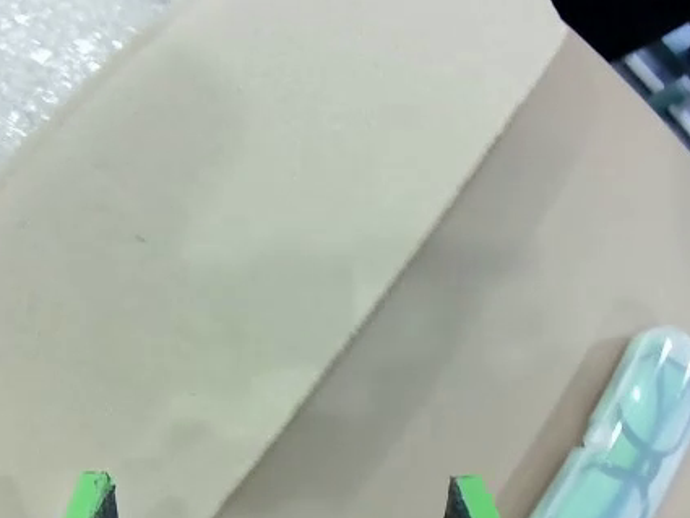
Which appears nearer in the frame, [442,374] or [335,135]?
[335,135]

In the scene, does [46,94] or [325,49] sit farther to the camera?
[46,94]

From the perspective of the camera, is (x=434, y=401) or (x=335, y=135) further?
(x=434, y=401)

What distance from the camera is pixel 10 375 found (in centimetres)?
14.9

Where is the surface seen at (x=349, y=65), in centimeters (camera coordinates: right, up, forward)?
(0.2, 7.1, 20.8)

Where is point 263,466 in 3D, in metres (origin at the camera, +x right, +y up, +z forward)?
(-0.035, -0.089, 0.240)

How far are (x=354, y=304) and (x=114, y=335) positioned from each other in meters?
0.090

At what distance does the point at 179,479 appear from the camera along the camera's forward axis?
18.3cm

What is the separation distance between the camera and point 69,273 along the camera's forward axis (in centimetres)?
15.8

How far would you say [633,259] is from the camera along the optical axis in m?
0.318

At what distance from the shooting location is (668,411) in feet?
0.945

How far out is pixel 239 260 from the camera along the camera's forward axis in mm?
190

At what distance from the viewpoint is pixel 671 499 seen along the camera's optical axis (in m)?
0.299

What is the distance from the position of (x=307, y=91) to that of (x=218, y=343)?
91mm

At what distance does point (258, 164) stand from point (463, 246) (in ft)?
0.431

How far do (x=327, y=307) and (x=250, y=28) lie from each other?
0.333 ft

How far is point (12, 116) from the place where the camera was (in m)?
0.232
